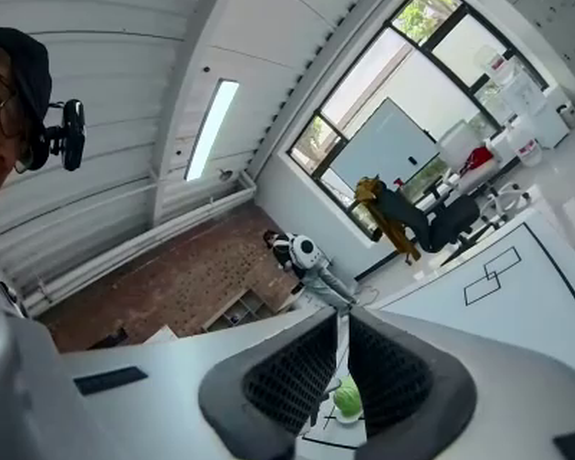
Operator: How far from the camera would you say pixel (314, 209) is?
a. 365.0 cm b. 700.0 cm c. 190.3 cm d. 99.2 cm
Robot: a. 365.0 cm
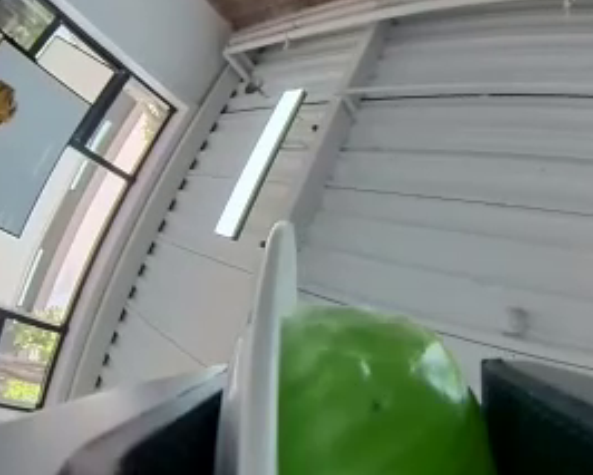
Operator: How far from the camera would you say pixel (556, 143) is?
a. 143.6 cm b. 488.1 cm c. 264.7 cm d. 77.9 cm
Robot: a. 143.6 cm
